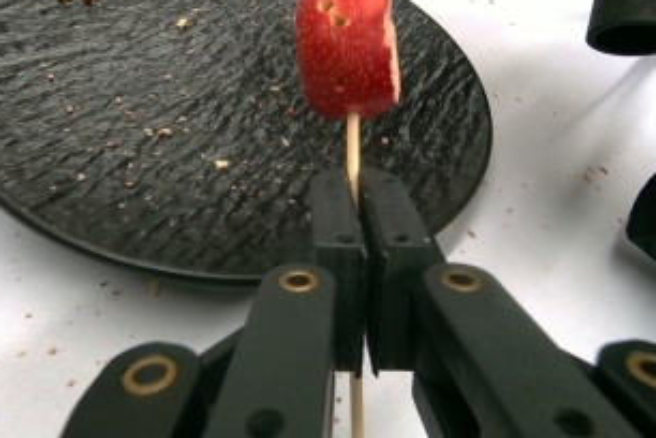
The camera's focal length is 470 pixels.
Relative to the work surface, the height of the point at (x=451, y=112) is 2 cm.
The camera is 13 cm above the work surface.
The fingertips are 5 cm off the work surface.
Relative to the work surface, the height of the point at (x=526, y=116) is 0 cm.
